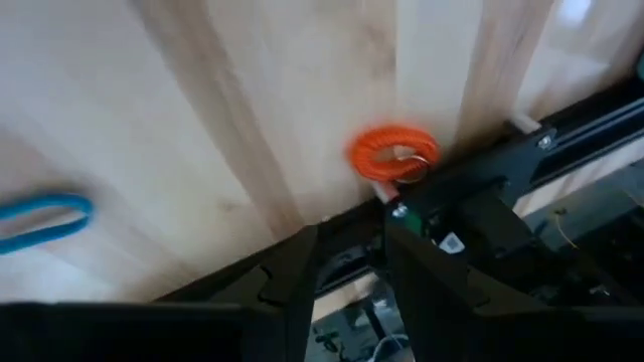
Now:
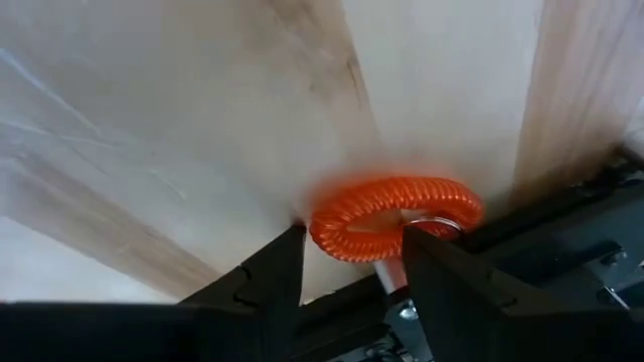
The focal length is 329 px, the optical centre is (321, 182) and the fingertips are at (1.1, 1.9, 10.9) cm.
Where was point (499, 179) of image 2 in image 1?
[448, 134]
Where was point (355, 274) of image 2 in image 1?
[359, 199]
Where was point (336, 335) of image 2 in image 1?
[350, 236]
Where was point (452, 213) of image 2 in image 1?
[424, 153]
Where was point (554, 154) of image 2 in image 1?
[476, 123]
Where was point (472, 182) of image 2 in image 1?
[434, 135]
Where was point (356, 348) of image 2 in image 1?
[358, 244]
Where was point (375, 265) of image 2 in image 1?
[375, 188]
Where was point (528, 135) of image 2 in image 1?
[465, 107]
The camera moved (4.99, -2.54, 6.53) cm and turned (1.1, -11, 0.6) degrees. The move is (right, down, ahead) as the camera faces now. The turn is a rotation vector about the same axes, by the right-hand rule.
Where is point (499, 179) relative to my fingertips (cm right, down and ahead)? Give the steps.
Match in image 1: (448, 134)
Lens distortion: small
Without the rotation = (448, 134) rotated by (-1.1, 11, -0.6) degrees = (526, 134)
Disparity in y = 134 - 179 = -45 px
Pixels from centre = 134 - 182 = -48 px
Depth = (focal length · move down - pixels from centre · move ahead) / disparity = (329 · (-2.54) - (-48) · 6.53) / (-45) = (-835.66 - (-313.44)) / (-45) = -522.22 / (-45) = 11.6 cm
Right of the camera = (x - centre x) · depth / focal length = (499 - 321) · 11.6 / 329 = 6.3 cm
Down from the camera = (y - centre y) · depth / focal length = (179 - 182) · 11.6 / 329 = -0.1 cm
From the fingertips = (right, down, depth) - fingertips = (6.3, -0.1, 11.6) - (1.1, 1.9, 10.9) = (5.2, -2.0, 0.7) cm
Between the fingers? no
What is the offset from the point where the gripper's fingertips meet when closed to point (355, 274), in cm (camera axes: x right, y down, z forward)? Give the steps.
Match in image 1: (359, 199)
Lens distortion: small
Without the rotation = (359, 199) rotated by (-1.1, 11, -0.6) degrees = (426, 205)
Disparity in x = 426 - 355 = 71 px
Pixels from centre = 426 - 321 = 105 px
Depth = (focal length · move right - pixels from centre · move ahead) / disparity = (329 · 4.99 - 105 · 6.53) / 71 = (1641.71 - 685.65) / 71 = 956.06 / 71 = 13.5 cm
Right of the camera = (x - centre x) · depth / focal length = (355 - 321) · 13.5 / 329 = 1.4 cm
Down from the camera = (y - centre y) · depth / focal length = (274 - 182) · 13.5 / 329 = 3.8 cm
From the fingertips = (right, down, depth) - fingertips = (1.4, 3.8, 13.5) - (1.1, 1.9, 10.9) = (0.3, 1.9, 2.6) cm
Between the fingers? no
